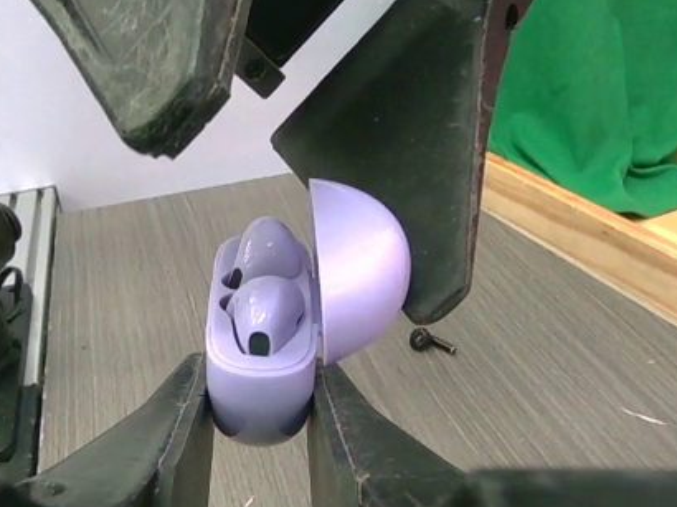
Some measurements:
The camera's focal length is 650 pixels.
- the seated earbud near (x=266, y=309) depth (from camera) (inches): 4.5
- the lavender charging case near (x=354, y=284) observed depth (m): 0.108
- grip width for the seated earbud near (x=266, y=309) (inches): 0.6
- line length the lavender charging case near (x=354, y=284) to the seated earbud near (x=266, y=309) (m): 0.017
